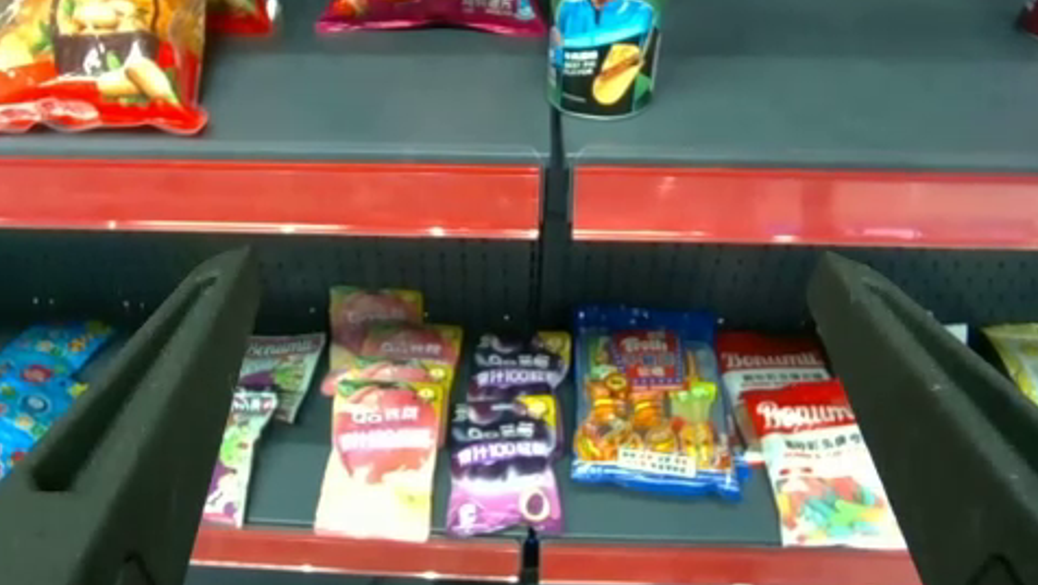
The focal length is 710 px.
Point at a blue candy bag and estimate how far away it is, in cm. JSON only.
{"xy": [655, 404], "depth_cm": 74.1}
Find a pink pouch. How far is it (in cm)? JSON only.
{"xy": [378, 457], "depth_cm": 70.6}
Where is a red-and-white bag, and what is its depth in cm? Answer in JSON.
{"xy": [803, 426], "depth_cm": 72.0}
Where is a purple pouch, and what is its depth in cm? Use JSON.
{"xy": [504, 457], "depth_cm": 71.6}
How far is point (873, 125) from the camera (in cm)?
41.5
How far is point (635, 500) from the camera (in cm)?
69.5
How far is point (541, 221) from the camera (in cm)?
40.2
